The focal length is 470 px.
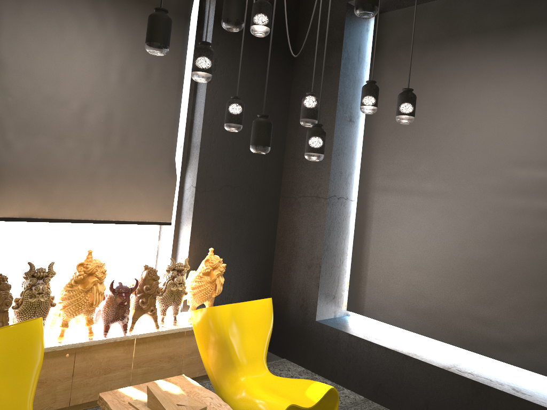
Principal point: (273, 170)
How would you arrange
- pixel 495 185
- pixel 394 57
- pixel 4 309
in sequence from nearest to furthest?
pixel 4 309 → pixel 495 185 → pixel 394 57

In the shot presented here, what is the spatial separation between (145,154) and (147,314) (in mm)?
1424

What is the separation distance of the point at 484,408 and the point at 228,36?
150 inches

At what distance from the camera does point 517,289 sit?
3726mm

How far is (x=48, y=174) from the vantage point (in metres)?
3.76

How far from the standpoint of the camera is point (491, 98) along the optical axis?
403cm

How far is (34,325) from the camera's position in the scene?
2618 mm

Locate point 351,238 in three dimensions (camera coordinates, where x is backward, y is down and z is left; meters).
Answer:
(-4.98, 0.71, -0.82)

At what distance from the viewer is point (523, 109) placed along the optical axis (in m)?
3.83

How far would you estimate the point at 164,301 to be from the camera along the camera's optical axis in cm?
386

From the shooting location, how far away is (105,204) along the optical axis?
13.4 ft

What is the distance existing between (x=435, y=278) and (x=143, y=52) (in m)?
3.32

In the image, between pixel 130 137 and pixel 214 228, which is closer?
pixel 130 137

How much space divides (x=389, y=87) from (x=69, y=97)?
3.01 m

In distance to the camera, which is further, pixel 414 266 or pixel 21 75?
pixel 414 266

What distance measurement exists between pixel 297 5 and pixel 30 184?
3.31 meters

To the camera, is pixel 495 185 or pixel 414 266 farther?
pixel 414 266

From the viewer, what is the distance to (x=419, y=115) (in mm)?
4519

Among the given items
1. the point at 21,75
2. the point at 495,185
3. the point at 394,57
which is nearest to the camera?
the point at 21,75

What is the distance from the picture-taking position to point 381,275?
4.65 m

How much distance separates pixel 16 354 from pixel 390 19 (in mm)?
4319

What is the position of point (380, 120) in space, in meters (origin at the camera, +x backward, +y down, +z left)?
(-4.84, -0.52, -1.10)

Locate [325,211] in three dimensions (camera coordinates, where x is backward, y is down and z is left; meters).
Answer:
(-4.70, 0.40, -0.52)
